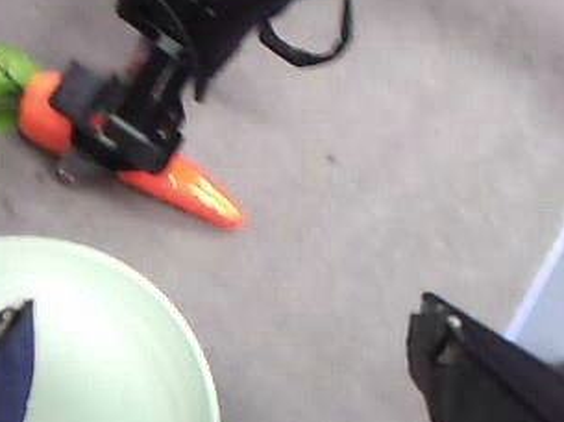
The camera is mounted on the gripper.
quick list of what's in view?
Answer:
A toy-looking carrot, a pale green round dish, a black robot arm over the carrot, dark gripper jaws at the bottom, and a pale blue-white edge on the right.
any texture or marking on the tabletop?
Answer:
The grey surface looks slightly mottled, with a small dark speck near the middle.
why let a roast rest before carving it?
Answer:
Resting helps the meat hold on to its juices when it's cut.
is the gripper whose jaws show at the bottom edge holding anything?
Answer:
No, its jaws are open with nothing between them but part of the pale green dish and bare surface.
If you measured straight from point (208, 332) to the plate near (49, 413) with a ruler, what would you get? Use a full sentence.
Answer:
The Euclidean distance from point (208, 332) to the plate near (49, 413) measures 85 mm.
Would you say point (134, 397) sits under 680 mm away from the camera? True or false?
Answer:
true
